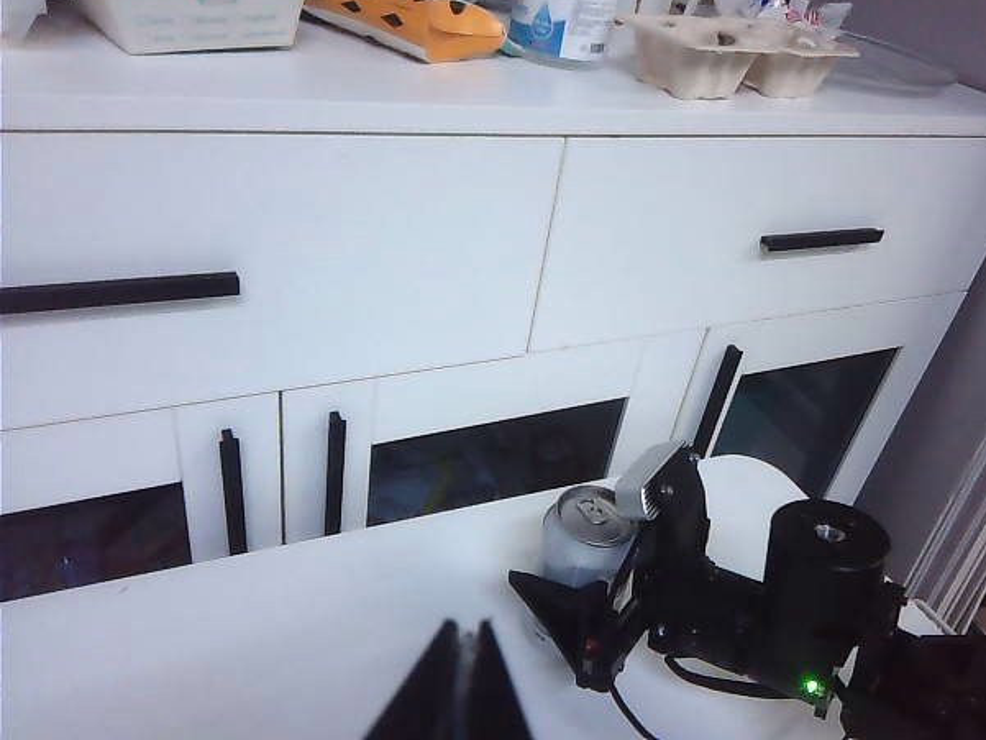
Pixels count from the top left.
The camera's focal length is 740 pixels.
1. If you stood beside the camera facing the same way as the lens, which side is the handle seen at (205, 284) on, left or right?
left
2. A puck slides from the handle horizontally toward the right border of the image. Will it go over the image's central vertical line?
yes
